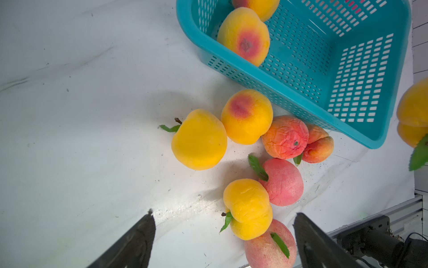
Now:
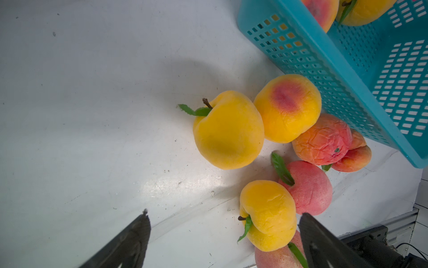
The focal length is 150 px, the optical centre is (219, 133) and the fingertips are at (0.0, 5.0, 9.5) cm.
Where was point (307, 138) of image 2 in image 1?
[270, 137]
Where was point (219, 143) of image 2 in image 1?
[186, 148]
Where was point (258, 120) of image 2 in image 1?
[217, 128]
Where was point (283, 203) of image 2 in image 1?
[254, 194]
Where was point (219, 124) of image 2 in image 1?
[184, 134]
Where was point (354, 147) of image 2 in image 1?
[315, 139]
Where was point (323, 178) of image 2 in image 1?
[291, 169]
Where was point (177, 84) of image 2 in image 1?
[157, 111]
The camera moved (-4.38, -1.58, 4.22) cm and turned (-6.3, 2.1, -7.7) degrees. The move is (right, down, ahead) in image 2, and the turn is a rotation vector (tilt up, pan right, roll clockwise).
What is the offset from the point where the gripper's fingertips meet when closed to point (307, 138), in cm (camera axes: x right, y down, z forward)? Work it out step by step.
Match in image 1: (270, 137)
Lens distortion: small
With the camera's turn undone = (270, 137) rotated by (6.3, -2.1, 7.7) degrees = (264, 127)
Disparity in x = 264 - 307 = -43 px
Pixels from centre = 264 - 219 = 45 px
Depth = (focal length * move right - pixels from centre * move ahead) / disparity = (150 * (-4.38) - 45 * 4.22) / (-43) = (-657 - 189.9) / (-43) = -846.9 / (-43) = 19.7 cm
Right of the camera = (x - centre x) * depth / focal length = (307 - 219) * 19.7 / 150 = 11.6 cm
Down from the camera = (y - centre y) * depth / focal length = (138 - 133) * 19.7 / 150 = 0.7 cm
From the fingertips = (right, down, depth) - fingertips = (11.6, 0.7, 19.7) - (0.0, 5.0, 9.5) = (11.6, -4.3, 10.2) cm
Between the fingers? no
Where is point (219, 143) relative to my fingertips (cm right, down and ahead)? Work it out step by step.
Match in image 1: (186, 148)
Lens distortion: small
With the camera's turn undone = (186, 148) rotated by (6.3, -2.1, 7.7) degrees = (180, 127)
Disparity in x = 180 - 219 = -39 px
Pixels from centre = 180 - 219 = -39 px
Depth = (focal length * move right - pixels from centre * move ahead) / disparity = (150 * (-4.38) - (-39) * 4.22) / (-39) = (-657 - (-164.58)) / (-39) = -492.42 / (-39) = 12.6 cm
Right of the camera = (x - centre x) * depth / focal length = (219 - 219) * 12.6 / 150 = 0.0 cm
Down from the camera = (y - centre y) * depth / focal length = (143 - 133) * 12.6 / 150 = 0.8 cm
From the fingertips = (right, down, depth) - fingertips = (0.0, 0.8, 12.6) - (0.0, 5.0, 9.5) = (0.0, -4.2, 3.1) cm
Between the fingers? no
